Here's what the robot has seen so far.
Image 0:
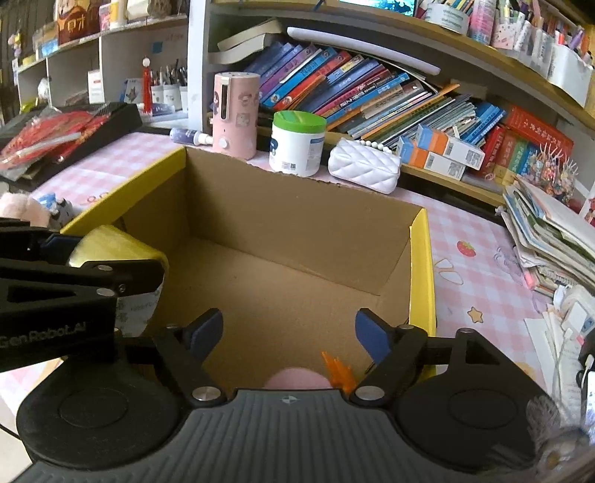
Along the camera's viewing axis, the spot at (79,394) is 2in out.
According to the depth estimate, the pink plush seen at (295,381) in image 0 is 9in from the camera.
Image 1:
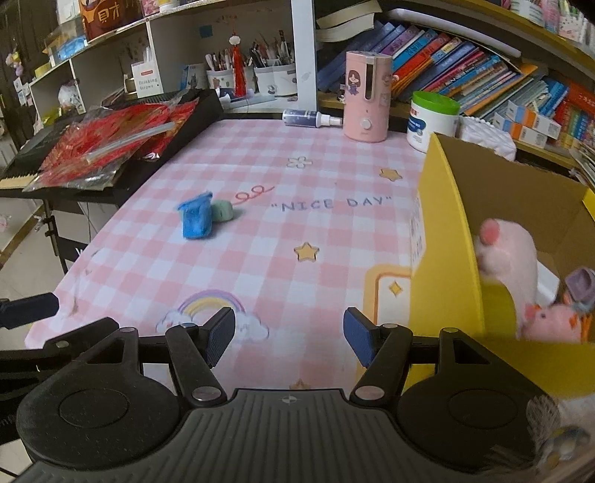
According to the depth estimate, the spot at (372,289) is 10in from the camera.
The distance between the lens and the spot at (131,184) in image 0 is 8in.
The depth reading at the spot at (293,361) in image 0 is 9in.
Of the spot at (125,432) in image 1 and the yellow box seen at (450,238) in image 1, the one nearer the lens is the spot at (125,432) in image 1.
